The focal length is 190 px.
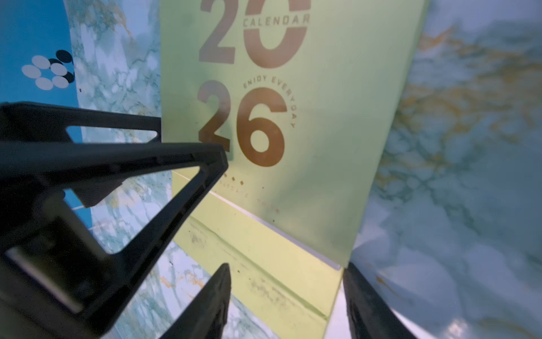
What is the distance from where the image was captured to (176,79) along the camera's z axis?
0.136 meters

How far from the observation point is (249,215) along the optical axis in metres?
0.117

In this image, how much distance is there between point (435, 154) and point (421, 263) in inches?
1.70

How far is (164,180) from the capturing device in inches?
7.18

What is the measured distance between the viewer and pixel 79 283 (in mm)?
67

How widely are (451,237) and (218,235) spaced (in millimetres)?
130

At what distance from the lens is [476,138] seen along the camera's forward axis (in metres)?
0.066

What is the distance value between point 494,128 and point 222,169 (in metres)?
0.116

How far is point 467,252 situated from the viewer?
71 mm

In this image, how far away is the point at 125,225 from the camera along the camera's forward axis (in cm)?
26.2

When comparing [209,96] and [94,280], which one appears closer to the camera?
[94,280]

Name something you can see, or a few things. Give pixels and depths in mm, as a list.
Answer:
- yellow-green calendar (337, 117): 82 mm

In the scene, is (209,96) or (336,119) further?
(209,96)

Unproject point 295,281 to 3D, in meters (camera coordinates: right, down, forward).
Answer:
(0.008, 0.061, 0.107)

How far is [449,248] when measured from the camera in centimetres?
7.4

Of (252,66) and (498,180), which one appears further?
(252,66)

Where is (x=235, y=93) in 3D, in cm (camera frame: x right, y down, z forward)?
(-2.7, -3.9, 10.9)

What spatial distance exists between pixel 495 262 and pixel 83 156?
14.6 cm
